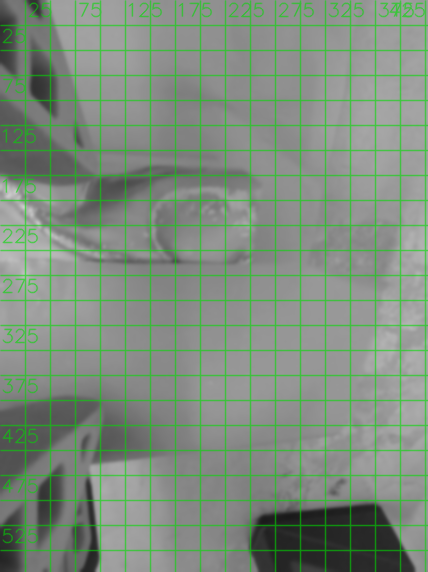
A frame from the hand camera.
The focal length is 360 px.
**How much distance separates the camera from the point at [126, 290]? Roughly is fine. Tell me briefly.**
The depth of the point at [126, 290] is 14 cm.

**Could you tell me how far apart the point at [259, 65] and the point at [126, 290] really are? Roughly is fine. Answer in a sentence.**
The distance separating the point at [259, 65] and the point at [126, 290] is roughly 13 cm.

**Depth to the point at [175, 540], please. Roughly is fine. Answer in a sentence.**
The z-distance from the camera to the point at [175, 540] is 37 cm.

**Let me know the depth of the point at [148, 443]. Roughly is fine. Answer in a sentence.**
The camera sees the point at [148, 443] at a depth of 18 cm.

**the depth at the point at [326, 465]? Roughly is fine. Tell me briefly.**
The scene depth at the point at [326, 465] is 35 cm.

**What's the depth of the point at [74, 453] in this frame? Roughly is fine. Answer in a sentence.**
The distance from the camera to the point at [74, 453] is 7 cm.

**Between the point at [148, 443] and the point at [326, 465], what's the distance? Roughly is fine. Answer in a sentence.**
Measured in 3D, the distance from the point at [148, 443] to the point at [326, 465] is 25 cm.

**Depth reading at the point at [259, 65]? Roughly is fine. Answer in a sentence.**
Relative to the camera, the point at [259, 65] sits at a depth of 17 cm.

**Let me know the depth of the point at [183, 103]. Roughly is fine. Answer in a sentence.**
From the viewpoint of this photo, the point at [183, 103] is 18 cm away.

